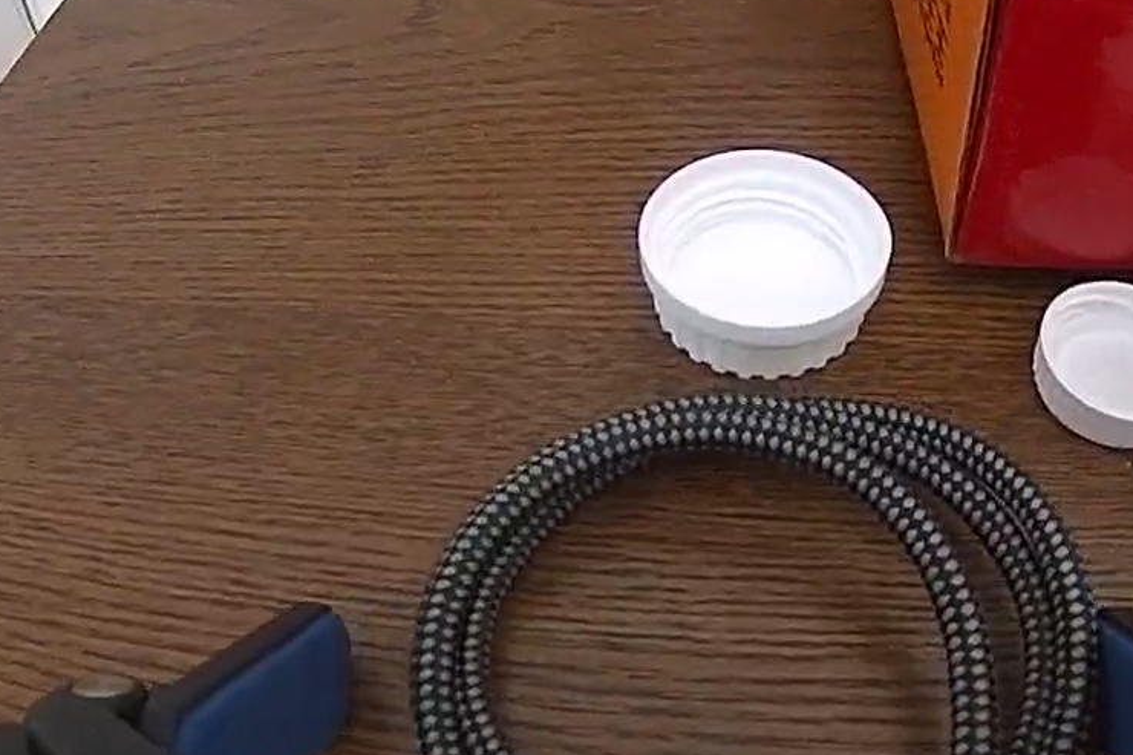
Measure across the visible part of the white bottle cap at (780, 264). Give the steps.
Actual span ≈ 4.0 cm
Edges: (642, 264), (888, 264)
Span in pixels = 888 - 642 = 246 px
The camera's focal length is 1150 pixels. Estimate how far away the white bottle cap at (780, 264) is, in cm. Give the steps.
Distance from the camera = focal length · actual span / span in pixels = 1150 · 4.0 / 246 = 18.7 cm
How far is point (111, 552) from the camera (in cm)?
16.6
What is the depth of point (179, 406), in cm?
18.4
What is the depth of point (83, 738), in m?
0.081
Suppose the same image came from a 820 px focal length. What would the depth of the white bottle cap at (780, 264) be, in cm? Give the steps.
Distance from the camera = focal length · actual span / span in pixels = 820 · 4.0 / 246 = 13.3 cm
